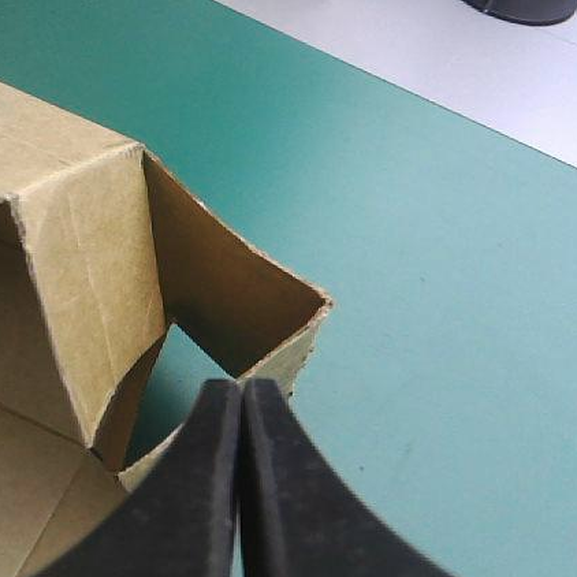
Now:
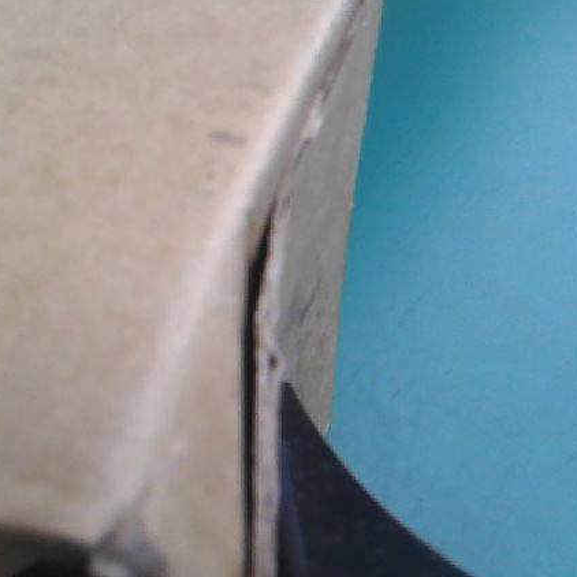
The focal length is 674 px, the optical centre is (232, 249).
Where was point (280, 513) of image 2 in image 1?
on the gripper
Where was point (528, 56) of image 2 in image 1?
[288, 113]
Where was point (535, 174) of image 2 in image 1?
[282, 185]
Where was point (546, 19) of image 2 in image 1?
[302, 89]
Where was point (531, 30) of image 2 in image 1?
[292, 96]
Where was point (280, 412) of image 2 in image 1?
on the gripper
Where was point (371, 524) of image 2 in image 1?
on the gripper
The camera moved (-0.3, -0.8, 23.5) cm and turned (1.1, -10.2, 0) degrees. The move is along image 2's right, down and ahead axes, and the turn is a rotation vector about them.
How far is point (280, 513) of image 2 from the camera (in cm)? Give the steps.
Match in image 1: it moves with the camera, so can't triangulate
Estimated depth ≈ 7.8 cm
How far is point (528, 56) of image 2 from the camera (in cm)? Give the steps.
Match in image 1: (288, 113)
Lens distortion: small
With the camera's turn undone = (288, 113) rotated by (-1.1, 10.2, 0) degrees = (412, 122)
Parallax in x = 412 - 528 = -116 px
Pixels from centre = 412 - 232 = 180 px
Depth = (focal length * move right - pixels from centre * move ahead) / parallax = (674 * (-0.3) - 180 * 23.5) / (-116) = (-202.2 - 4230) / (-116) = -4432.2 / (-116) = 38.2 cm
